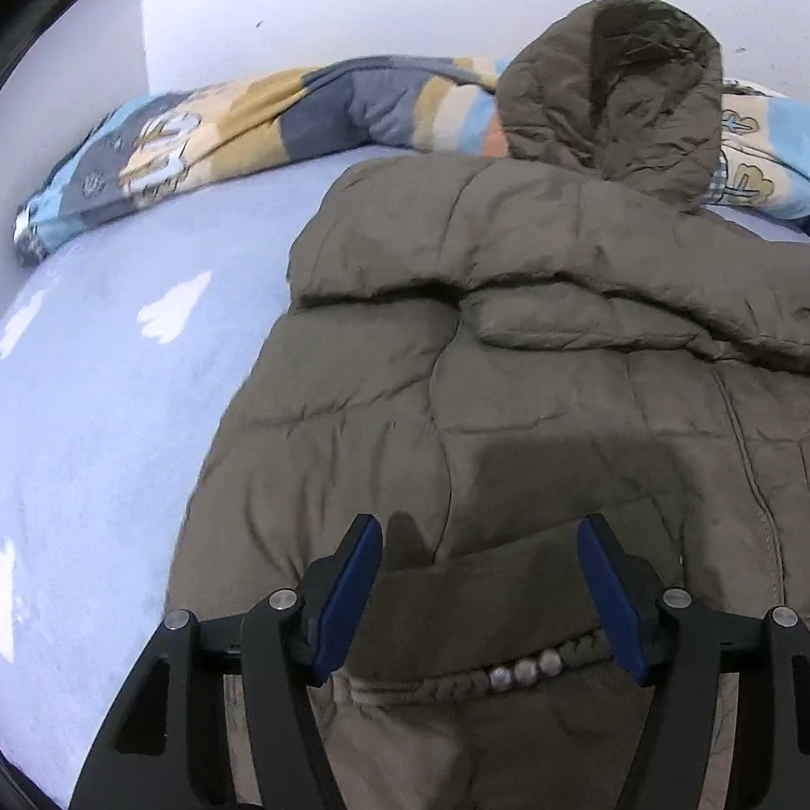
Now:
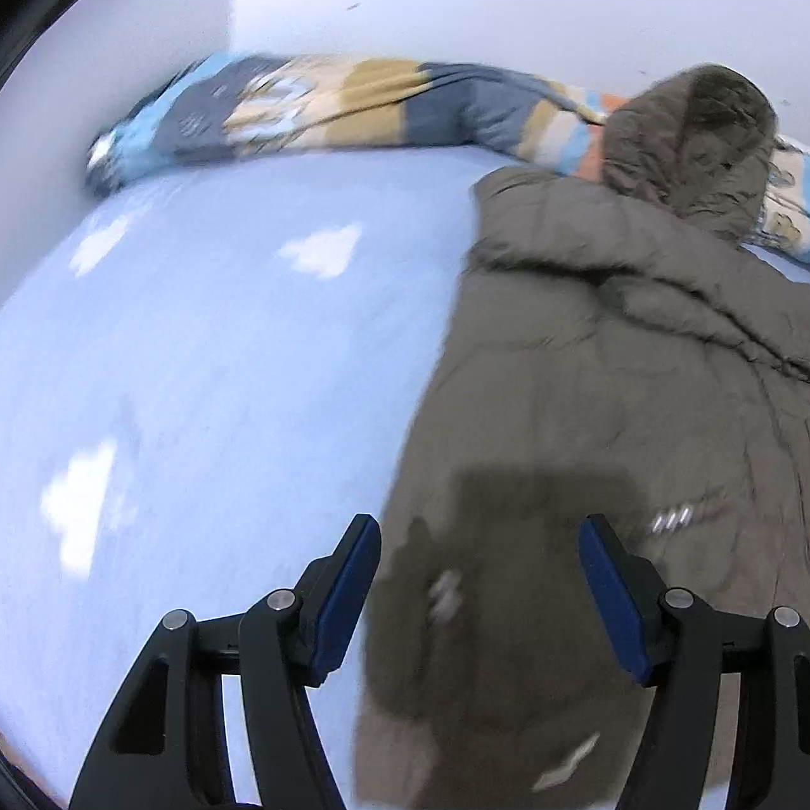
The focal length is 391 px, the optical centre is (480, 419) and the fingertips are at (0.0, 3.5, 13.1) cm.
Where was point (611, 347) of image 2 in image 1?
[445, 393]
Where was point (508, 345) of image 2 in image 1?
[283, 415]
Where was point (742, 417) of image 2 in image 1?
[682, 475]
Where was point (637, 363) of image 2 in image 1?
[486, 412]
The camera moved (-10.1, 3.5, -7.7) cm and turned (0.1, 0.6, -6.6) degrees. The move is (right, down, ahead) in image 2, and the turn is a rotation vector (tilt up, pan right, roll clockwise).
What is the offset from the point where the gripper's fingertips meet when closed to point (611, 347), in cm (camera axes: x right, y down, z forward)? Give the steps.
Same point in image 1: (445, 393)
Lens distortion: small
Without the rotation = (445, 393) rotated by (-0.1, -0.6, 6.6) degrees = (444, 390)
Shift in x = 444 - 611 = -167 px
Pixels from centre = 444 - 480 = -36 px
Depth = (focal length * move right - pixels from centre * move ahead) / shift = (391 * (-10.1) - (-36) * (-7.7)) / (-167) = (-3949.1 - 277.2) / (-167) = -4226.3 / (-167) = 25.3 cm
Right of the camera: about 8.9 cm
Down from the camera: about -5.0 cm
Offset = (right, down, depth) - fingertips = (8.9, -5.0, 25.3) - (0.0, 3.5, 13.1) = (8.9, -8.5, 12.2) cm
Between the fingers? no
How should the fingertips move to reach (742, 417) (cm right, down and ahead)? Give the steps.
Same point in image 1: (682, 475)
Lens distortion: too large to triangulate
Depth: about 23.0 cm
Right of the camera: about 18.4 cm
Down from the camera: about -0.2 cm
Offset = (right, down, depth) - fingertips = (18.4, -0.2, 23.0) - (0.0, 3.5, 13.1) = (18.4, -3.7, 9.9) cm
Between the fingers? no
